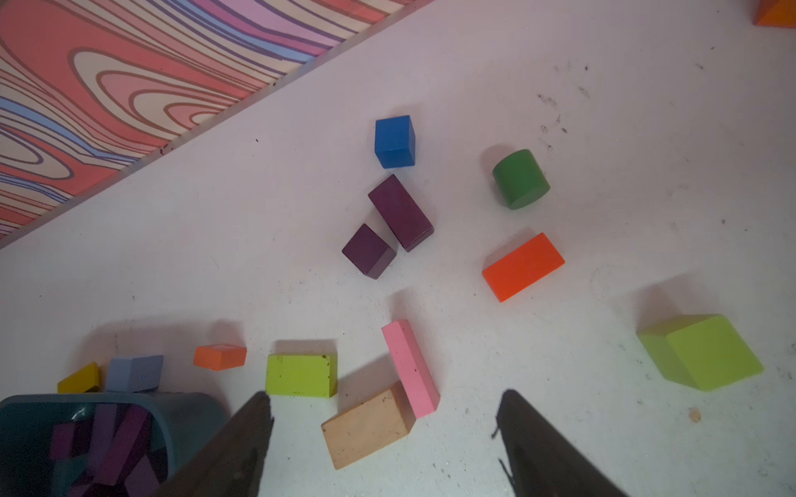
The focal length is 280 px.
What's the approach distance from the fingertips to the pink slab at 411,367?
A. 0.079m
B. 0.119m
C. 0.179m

A. 0.079m

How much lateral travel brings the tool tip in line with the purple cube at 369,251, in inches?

left 0.5in

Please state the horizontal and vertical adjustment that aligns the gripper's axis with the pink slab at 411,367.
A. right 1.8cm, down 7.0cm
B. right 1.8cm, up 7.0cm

A. right 1.8cm, down 7.0cm

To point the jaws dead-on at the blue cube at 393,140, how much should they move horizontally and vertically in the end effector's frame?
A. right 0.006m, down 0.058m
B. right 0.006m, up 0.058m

B. right 0.006m, up 0.058m

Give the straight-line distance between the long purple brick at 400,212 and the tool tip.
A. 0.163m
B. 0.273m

A. 0.163m

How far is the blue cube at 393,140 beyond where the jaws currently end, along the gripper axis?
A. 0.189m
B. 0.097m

A. 0.189m

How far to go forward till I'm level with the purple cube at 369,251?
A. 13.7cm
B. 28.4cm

A. 13.7cm

